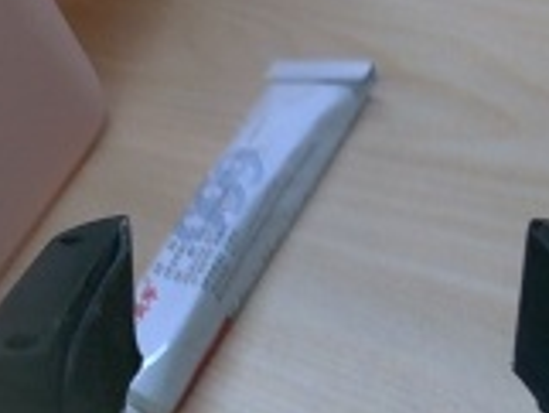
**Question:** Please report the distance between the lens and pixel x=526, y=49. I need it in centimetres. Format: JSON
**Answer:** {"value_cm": 22.2}

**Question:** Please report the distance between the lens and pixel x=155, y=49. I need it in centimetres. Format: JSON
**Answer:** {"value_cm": 26.4}

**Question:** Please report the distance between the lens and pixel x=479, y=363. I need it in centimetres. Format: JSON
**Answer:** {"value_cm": 17.4}

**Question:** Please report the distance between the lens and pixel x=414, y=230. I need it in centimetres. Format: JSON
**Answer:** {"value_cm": 19.8}

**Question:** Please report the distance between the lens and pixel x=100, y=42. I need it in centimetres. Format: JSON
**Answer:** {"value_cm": 27.4}

